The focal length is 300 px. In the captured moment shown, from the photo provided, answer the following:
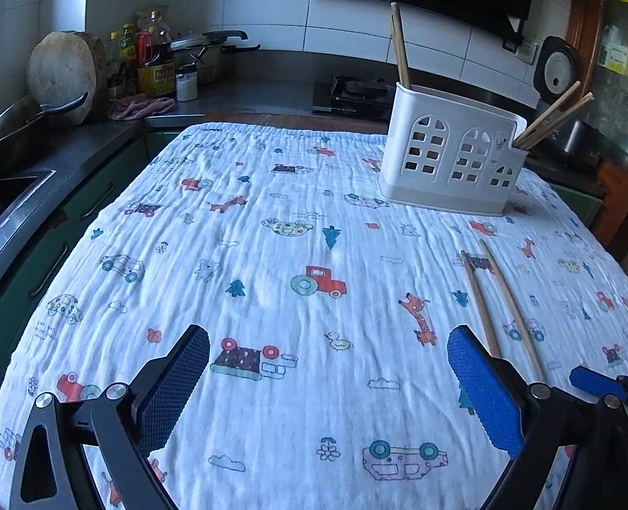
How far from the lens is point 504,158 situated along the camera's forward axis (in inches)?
12.14

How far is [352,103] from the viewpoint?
2.577 ft

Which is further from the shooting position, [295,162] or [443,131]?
[295,162]

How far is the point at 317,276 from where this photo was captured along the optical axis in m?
0.26

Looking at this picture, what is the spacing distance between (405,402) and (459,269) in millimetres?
158

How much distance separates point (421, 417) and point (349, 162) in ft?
1.21

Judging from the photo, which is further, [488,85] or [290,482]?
[488,85]

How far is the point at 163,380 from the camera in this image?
0.08 metres

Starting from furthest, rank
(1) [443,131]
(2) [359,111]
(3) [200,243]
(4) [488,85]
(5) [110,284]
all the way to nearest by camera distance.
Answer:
(4) [488,85] → (2) [359,111] → (1) [443,131] → (3) [200,243] → (5) [110,284]

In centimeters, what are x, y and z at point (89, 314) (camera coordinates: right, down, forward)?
(-18.6, 5.1, 19.2)

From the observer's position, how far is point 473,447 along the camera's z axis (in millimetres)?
147

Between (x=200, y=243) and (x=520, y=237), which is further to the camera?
(x=520, y=237)

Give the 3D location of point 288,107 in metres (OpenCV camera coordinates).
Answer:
(-0.069, -0.374, 0.694)

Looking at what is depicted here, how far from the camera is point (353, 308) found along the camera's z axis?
0.765ft

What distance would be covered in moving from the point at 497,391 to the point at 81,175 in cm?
65.6

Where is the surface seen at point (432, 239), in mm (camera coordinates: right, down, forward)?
(129, -17, 308)

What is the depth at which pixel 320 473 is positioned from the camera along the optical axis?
0.453ft

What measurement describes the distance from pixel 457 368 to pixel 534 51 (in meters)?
1.49

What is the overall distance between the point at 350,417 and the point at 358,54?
1.19 metres

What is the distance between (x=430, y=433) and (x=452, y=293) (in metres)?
0.13

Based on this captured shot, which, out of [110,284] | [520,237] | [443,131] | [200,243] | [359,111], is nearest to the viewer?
[110,284]

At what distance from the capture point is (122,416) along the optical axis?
0.06 meters

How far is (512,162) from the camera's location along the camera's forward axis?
1.024 feet
